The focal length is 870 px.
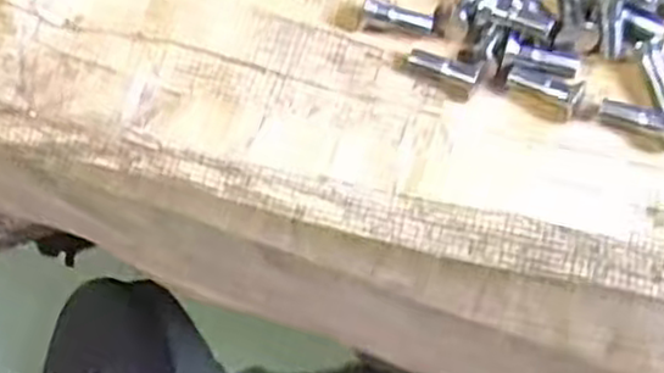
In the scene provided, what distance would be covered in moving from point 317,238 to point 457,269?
0.215 feet

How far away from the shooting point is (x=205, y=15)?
41.2 cm

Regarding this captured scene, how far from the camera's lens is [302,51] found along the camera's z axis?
1.341 feet

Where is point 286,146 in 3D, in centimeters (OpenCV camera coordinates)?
(-2.0, -1.8, 38.9)

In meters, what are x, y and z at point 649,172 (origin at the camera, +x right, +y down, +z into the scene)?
(0.144, -0.006, 0.395)

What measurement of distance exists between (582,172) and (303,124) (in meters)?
0.128

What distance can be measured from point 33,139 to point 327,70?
139 millimetres

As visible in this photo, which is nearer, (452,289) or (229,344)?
(452,289)

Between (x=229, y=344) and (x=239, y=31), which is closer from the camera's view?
(x=239, y=31)

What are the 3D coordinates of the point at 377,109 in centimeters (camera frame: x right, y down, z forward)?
(2.1, -3.6, 40.0)

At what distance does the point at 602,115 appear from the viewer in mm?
407

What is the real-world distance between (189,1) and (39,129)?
9.3cm

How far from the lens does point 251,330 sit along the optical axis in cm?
69.1

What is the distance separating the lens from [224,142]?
38.9cm

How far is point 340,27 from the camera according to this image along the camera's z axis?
1.384ft

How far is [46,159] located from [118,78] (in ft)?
0.188

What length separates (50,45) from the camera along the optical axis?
399 millimetres

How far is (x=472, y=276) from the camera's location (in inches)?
15.68

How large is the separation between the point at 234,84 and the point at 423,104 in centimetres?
8.8

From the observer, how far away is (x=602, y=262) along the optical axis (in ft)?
1.206

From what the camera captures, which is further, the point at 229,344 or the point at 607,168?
the point at 229,344
